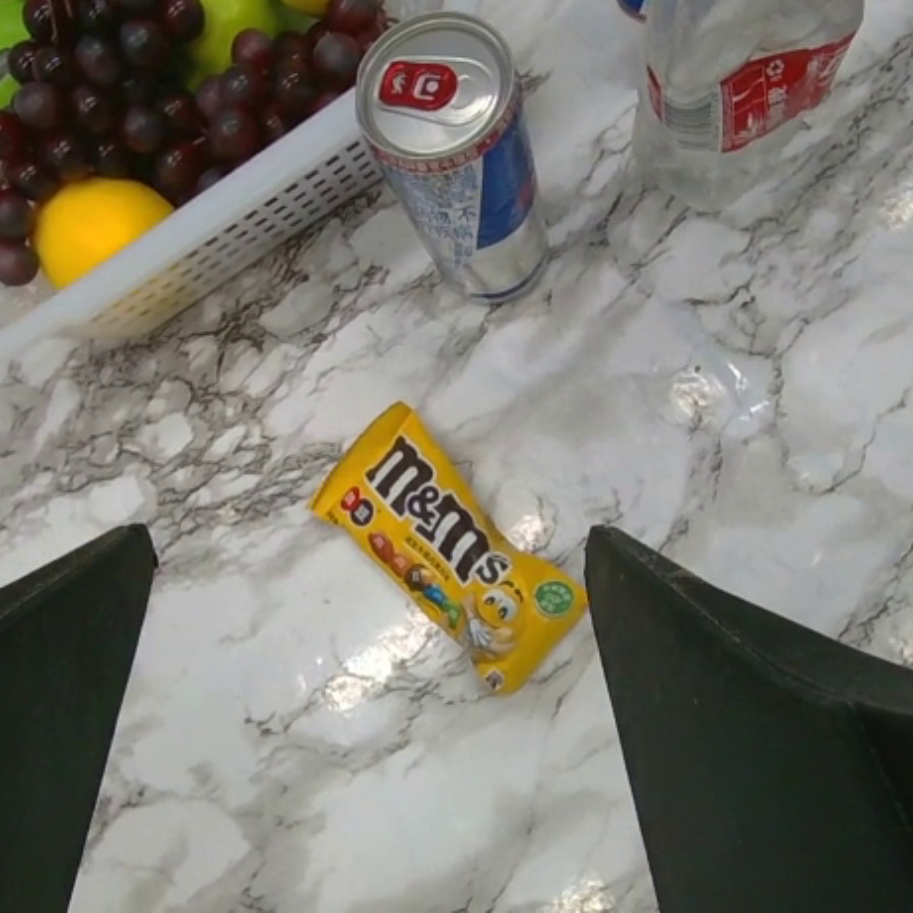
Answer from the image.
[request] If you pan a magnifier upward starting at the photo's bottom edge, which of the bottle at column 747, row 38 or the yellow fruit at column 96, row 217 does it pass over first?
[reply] the yellow fruit
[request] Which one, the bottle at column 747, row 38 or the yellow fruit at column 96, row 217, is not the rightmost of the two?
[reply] the yellow fruit
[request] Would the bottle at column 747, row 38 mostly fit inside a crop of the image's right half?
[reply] yes
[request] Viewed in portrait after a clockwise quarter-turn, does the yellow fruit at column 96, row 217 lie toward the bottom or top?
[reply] top
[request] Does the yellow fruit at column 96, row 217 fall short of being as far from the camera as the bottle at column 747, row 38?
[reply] no
